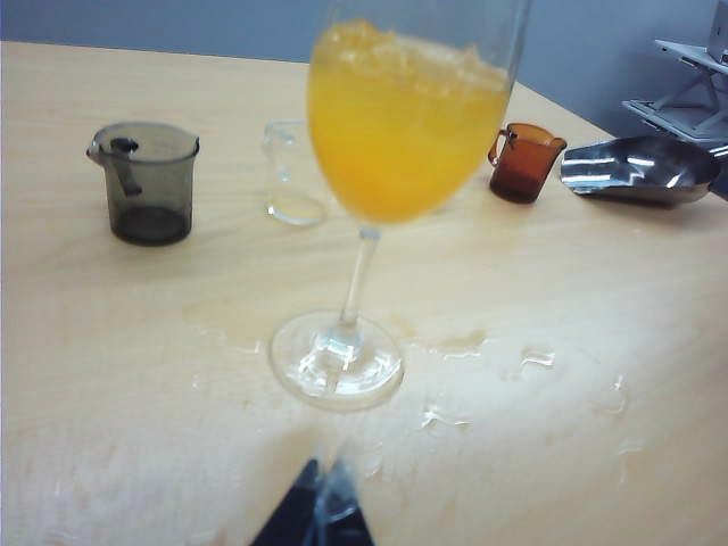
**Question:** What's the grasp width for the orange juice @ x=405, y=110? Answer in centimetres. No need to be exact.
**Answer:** roughly 7 centimetres

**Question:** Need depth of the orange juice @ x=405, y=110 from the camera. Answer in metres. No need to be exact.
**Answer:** It's roughly 0.17 metres from the lens.

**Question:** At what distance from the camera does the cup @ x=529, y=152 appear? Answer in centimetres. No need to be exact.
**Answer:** Roughly 48 centimetres.

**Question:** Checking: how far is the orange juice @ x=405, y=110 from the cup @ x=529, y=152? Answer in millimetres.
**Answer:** The distance is about 342 millimetres.

